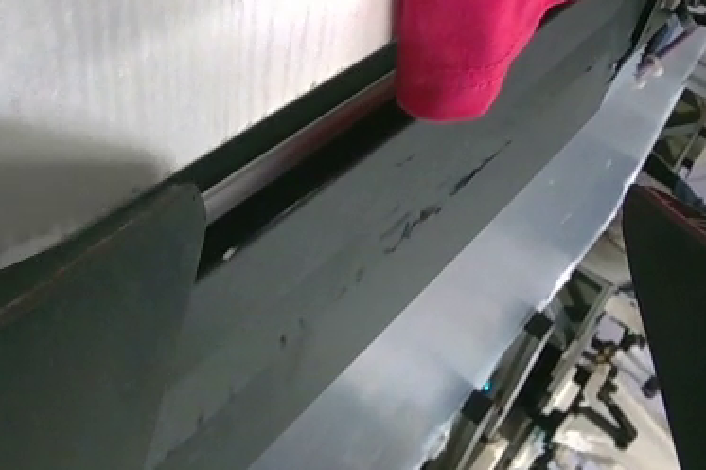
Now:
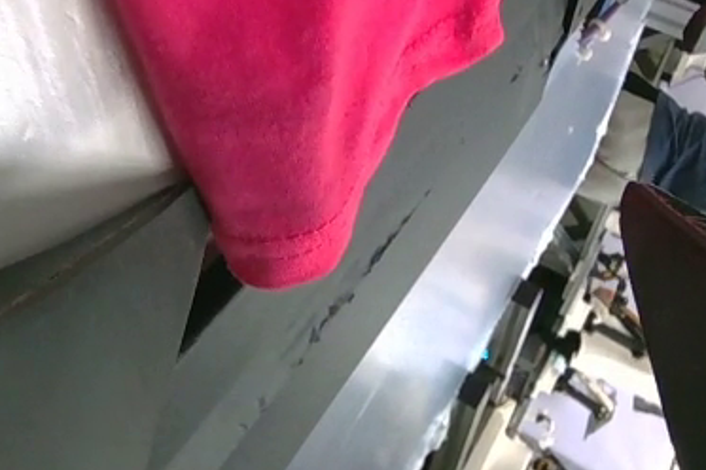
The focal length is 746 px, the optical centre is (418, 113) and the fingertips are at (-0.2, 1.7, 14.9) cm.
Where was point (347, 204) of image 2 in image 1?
[504, 60]
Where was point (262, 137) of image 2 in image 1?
out of view
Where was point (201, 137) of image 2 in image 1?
out of view
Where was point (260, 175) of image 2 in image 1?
[461, 2]
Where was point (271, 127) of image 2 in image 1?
out of view
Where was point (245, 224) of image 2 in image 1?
[436, 49]
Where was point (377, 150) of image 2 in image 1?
[524, 36]
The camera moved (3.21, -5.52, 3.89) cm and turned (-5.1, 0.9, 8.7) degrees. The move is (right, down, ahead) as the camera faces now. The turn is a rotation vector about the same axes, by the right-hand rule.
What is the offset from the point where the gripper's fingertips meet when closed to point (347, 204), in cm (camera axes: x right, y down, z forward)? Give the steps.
In image 1: (504, 60)
Lens distortion: small
Without the rotation = (504, 60) rotated by (5.1, -0.9, -8.7) degrees = (479, -19)
Disparity in y = -19 − 204 = -223 px
Pixels from centre = -19 − 113 = -132 px
Depth = (focal length × move down − pixels from centre × move ahead) ÷ disparity = (746 × (-5.52) − (-132) × 3.89) ÷ (-223) = (-4117.92 − (-513.48)) ÷ (-223) = -3604.44 ÷ (-223) = 16.2 cm
Right of the camera = (x − centre x) × depth ÷ focal length = (347 − 418) × 16.2 ÷ 746 = -1.5 cm
Down from the camera = (y − centre y) × depth ÷ focal length = (204 − 113) × 16.2 ÷ 746 = 2.0 cm
From the fingertips = (right, down, depth) − fingertips = (-1.5, 2.0, 16.2) − (-0.2, 1.7, 14.9) = (-1.3, 0.3, 1.3) cm
Between the fingers? maybe
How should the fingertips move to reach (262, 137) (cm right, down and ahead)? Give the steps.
In image 1: out of view, so can't triangulate
Depth ≈ 13.5 cm
Right of the camera = (x − centre x) × depth ÷ focal length = (262 − 418) × 13.5 ÷ 746 = -2.8 cm
Down from the camera = (y − centre y) × depth ÷ focal length = (137 − 113) × 13.5 ÷ 746 = 0.4 cm
From the fingertips = (right, down, depth) − fingertips = (-2.8, 0.4, 13.5) − (-0.2, 1.7, 14.9) = (-2.6, -1.3, -1.4) cm
Between the fingers? no
